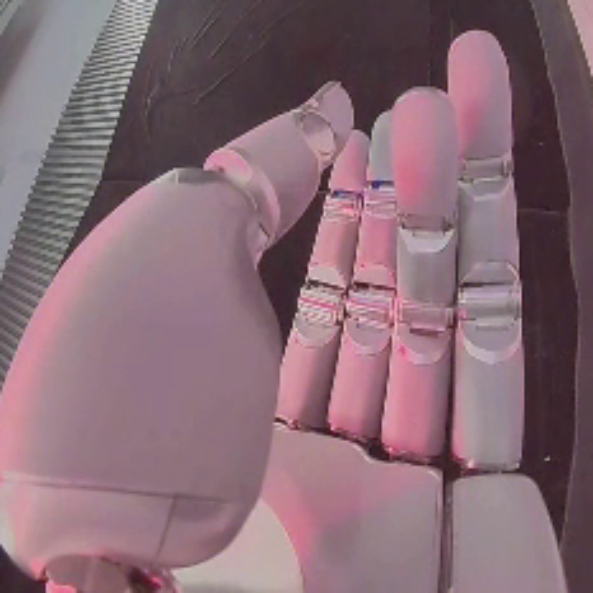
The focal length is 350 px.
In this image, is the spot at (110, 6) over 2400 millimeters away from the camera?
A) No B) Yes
A
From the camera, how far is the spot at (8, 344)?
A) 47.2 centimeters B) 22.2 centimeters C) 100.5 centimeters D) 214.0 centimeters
C
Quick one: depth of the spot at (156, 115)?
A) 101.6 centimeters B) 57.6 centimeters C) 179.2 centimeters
A
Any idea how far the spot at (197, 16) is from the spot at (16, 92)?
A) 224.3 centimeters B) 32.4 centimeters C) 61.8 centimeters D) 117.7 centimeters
D
